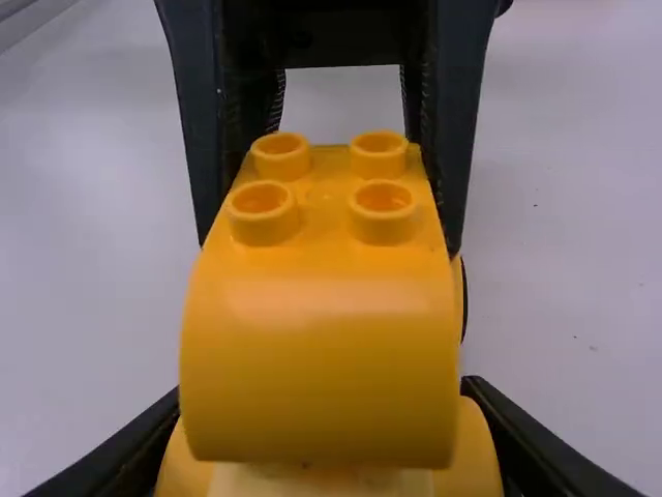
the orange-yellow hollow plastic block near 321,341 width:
3.3 centimetres.
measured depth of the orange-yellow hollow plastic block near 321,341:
4.7 centimetres.
